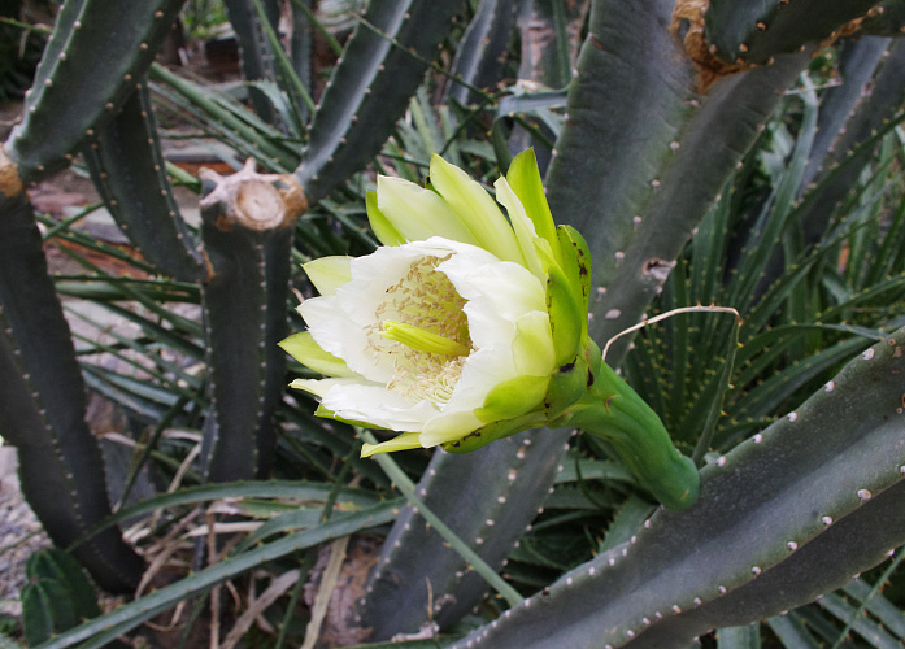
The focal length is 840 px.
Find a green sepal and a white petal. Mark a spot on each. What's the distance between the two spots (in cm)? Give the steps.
Green sepal: at (533, 197), depth ≈ 27.6 cm
White petal: at (378, 406), depth ≈ 27.2 cm
Offset across the image ≈ 8.5 cm
Depth offset = 27.6 - 27.2 = 0.4 cm
Total distance = sqrt(offset across the image^2 + depth offset^2) = sqrt(8.5^2 + 0.4^2) = 8.5 cm
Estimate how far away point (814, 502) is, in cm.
34.1
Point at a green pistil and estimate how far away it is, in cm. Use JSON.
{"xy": [422, 339], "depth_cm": 26.9}
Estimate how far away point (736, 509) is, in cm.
37.4
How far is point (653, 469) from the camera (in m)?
0.345
